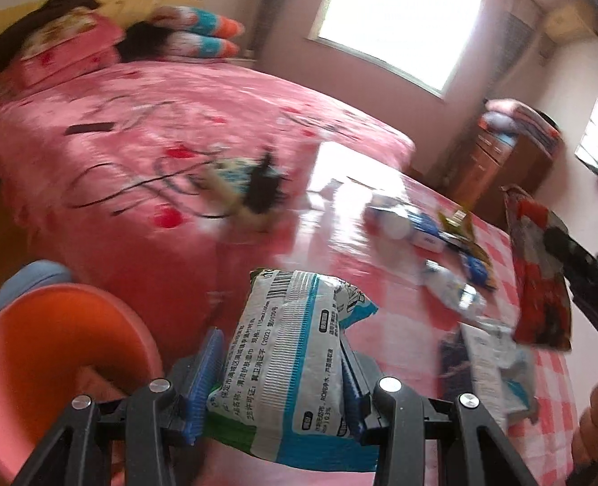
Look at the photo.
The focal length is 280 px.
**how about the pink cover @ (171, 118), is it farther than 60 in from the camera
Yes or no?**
no

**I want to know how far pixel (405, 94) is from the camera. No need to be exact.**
87 in

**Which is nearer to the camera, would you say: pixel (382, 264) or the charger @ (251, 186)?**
pixel (382, 264)

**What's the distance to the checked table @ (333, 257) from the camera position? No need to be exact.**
10 in

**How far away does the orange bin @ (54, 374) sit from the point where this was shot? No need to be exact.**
9 in

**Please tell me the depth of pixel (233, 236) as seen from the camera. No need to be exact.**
15 in

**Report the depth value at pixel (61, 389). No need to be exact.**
9 in

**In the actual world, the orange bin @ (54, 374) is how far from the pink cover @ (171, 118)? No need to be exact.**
27 in

